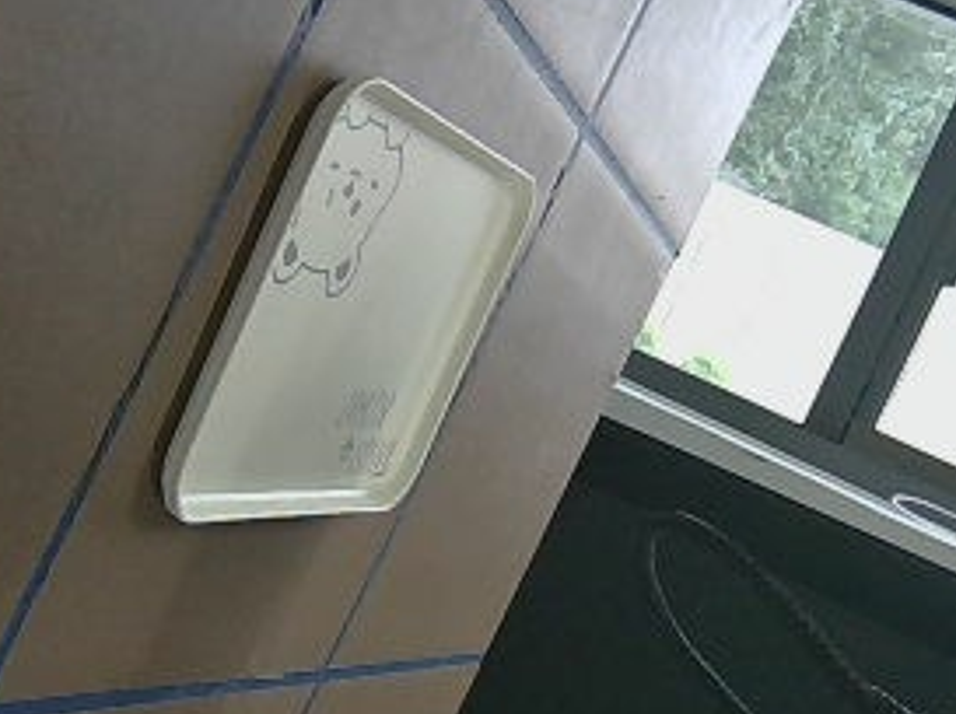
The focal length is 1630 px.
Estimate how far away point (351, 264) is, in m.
0.814
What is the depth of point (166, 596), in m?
0.789
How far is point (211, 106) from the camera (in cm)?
63.5
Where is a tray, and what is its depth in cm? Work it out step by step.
Location: (397, 229)
Opposite edges: (270, 515), (443, 121)
Span in pixels = sqrt((443 - 270)**2 + (515 - 121)**2) = 430 px
True span ~ 22.3 cm
Distance = focal length * true span / span in pixels = 1630 * 22.3 / 430 = 84.5 cm
